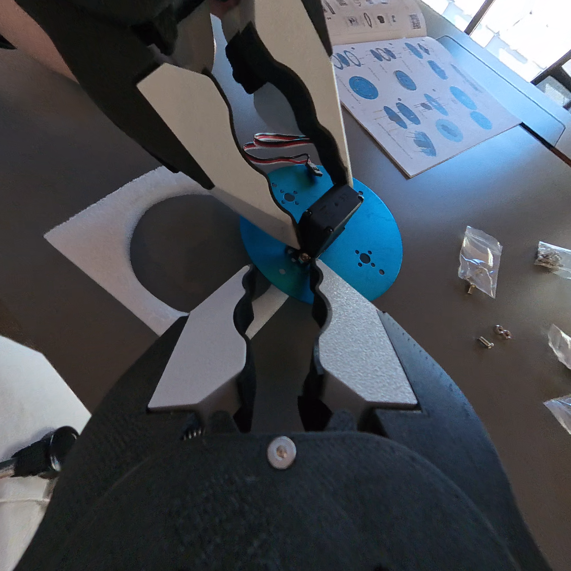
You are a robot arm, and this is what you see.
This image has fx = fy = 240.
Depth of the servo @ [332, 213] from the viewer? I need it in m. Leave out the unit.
0.136
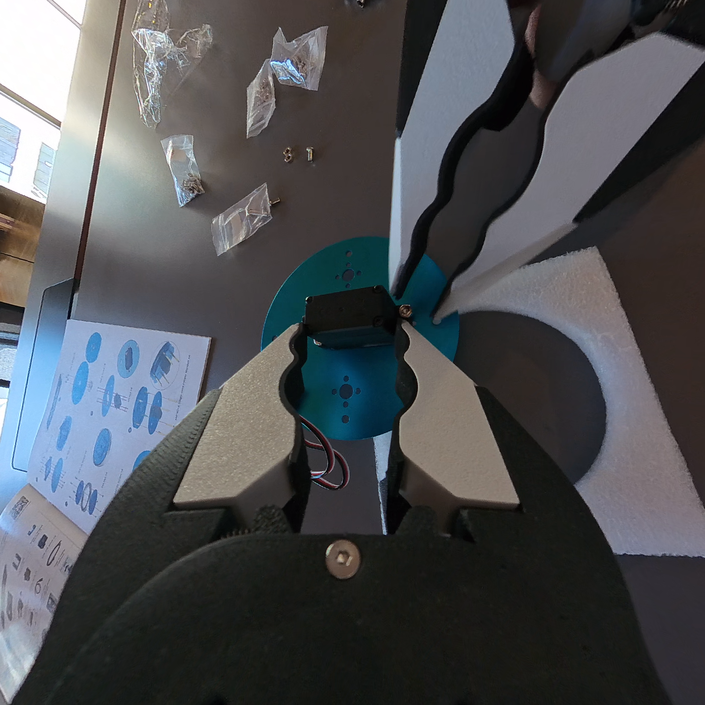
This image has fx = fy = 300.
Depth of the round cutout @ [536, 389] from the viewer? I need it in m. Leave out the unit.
0.141
